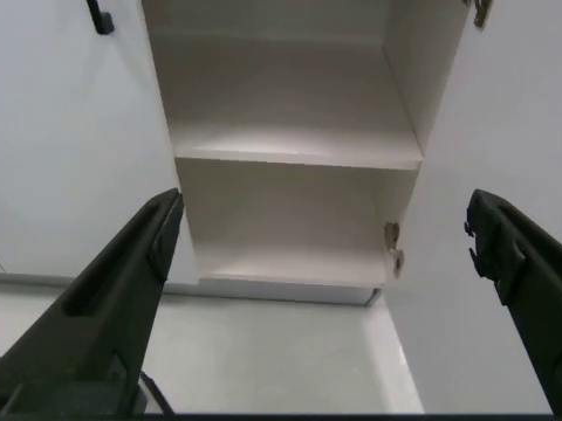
Q1. I want to know how far point (28, 83) is from the camera.
A1. Approx. 48.9cm

Q2. Give me the range from the camera to point (459, 331).
A2. Approx. 43.9cm

Q3. What is the depth value of point (307, 55)?
A3. Approx. 79.6cm

Q4. If I'm looking through this camera, how far away is point (299, 234)?
A4. Approx. 78.9cm

Q5. i need the depth for point (415, 270)
A5. Approx. 56.5cm

Q6. Quick one: depth of point (355, 313)?
A6. Approx. 79.6cm

